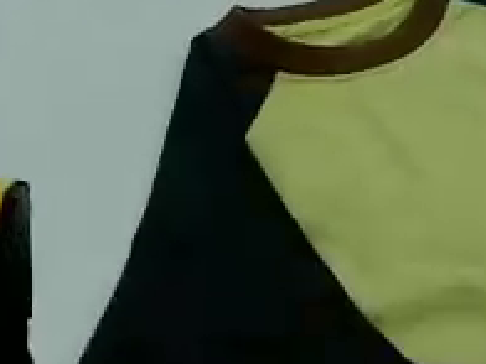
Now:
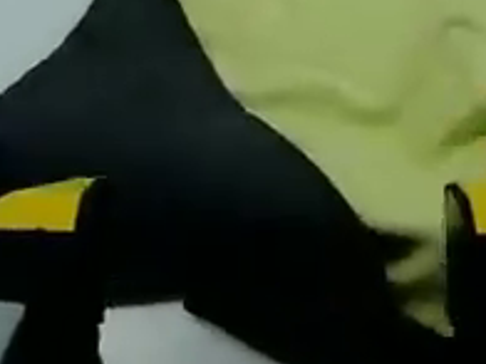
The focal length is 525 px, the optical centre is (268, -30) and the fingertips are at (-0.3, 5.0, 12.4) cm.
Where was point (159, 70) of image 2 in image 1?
[265, 284]
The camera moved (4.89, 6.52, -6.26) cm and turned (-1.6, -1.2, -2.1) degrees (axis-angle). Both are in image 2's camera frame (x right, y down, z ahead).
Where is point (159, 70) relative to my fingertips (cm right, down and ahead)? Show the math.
Match in image 1: (265, 284)
Lens distortion: too large to triangulate
Depth ~ 22.3 cm
Right of the camera ~ -4.8 cm
Down from the camera ~ 4.4 cm
Offset = (right, down, depth) - fingertips = (-4.8, 4.4, 22.3) - (-0.3, 5.0, 12.4) = (-4.5, -0.6, 9.9) cm
Is that point where the fingertips would close? no
